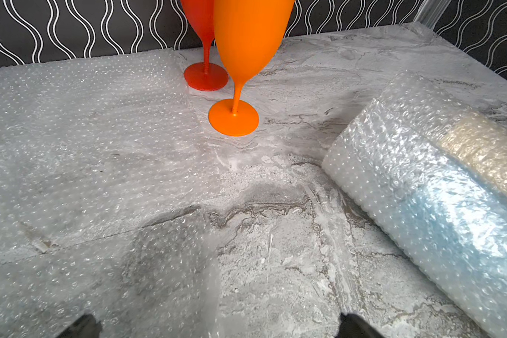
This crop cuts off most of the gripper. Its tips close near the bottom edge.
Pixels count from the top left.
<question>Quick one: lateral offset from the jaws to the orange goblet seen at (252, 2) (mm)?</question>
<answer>right: 28 mm</answer>
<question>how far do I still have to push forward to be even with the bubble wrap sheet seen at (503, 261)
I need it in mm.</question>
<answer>about 95 mm</answer>
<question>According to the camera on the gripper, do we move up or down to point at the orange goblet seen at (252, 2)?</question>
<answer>up</answer>
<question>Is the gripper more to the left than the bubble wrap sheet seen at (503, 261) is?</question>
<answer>yes</answer>
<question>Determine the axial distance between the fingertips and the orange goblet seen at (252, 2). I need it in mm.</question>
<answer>about 213 mm</answer>
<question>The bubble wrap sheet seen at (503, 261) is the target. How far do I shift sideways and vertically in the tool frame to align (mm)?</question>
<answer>right: 230 mm and down: 51 mm</answer>
